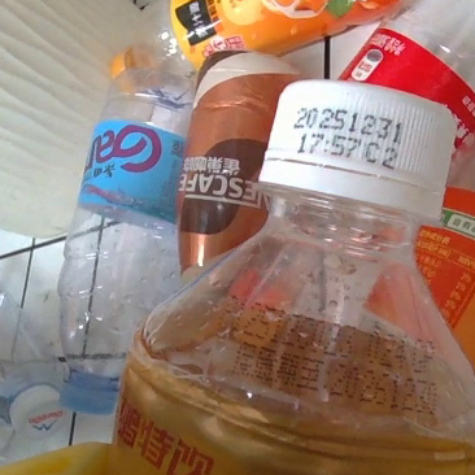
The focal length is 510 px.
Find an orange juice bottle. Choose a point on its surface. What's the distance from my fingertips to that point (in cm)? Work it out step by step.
Where the fingertips would meet: at (287, 463), depth ≈ 9.3 cm
Orange juice bottle: at (306, 434), depth ≈ 6.2 cm
Forward = object depth - fingertip depth = 6.2 - 9.3 = -3.1 cm
Right of the fingertips ≈ 0.2 cm
Down from the fingertips ≈ -1.5 cm
Distance = sqrt(forward^2 + right^2 + down^2) = sqrt((-3.1)^2 + 0.2^2 + (-1.5)^2) = 3.4 cm
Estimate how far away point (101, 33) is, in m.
0.351
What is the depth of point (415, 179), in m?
0.074
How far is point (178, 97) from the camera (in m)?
0.318
